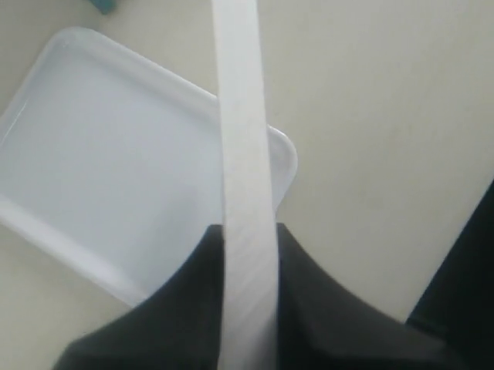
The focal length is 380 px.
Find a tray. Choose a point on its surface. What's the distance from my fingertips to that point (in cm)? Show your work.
Where the fingertips would meet: pixel (250, 268), depth: about 12.0 cm
Tray: pixel (116, 170), depth: about 35.7 cm
Ahead = object depth - fingertip depth = 35.7 - 12.0 = 23.7 cm
Right of the fingertips: about -12.2 cm
Down from the fingertips: about -2.9 cm
Total distance = sqrt(ahead^2 + right^2 + down^2) = sqrt(23.7^2 + (-12.2)^2 + (-2.9)^2) = 26.8 cm
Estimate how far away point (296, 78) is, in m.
0.354
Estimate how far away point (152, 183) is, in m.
0.352
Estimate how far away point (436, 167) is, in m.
0.334
